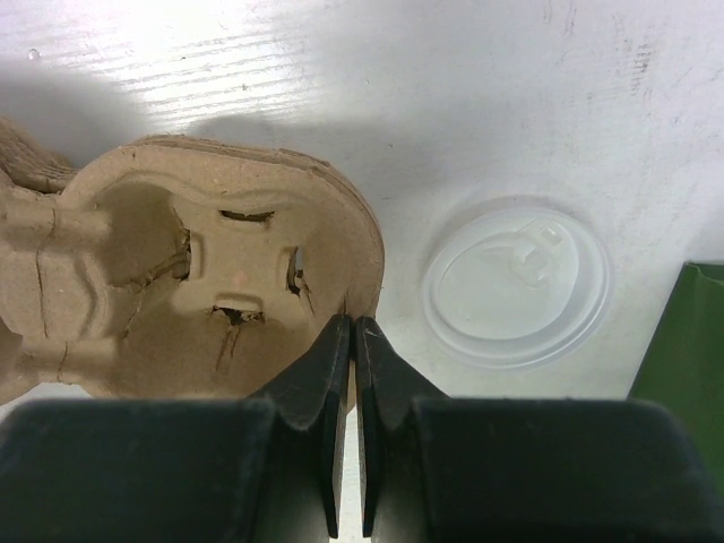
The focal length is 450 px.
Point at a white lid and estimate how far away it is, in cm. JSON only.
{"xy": [516, 287], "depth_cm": 22.3}
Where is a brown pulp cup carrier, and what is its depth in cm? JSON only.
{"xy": [174, 268], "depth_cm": 17.9}
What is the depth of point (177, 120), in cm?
18.3
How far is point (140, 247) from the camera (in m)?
0.160
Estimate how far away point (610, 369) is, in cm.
25.7
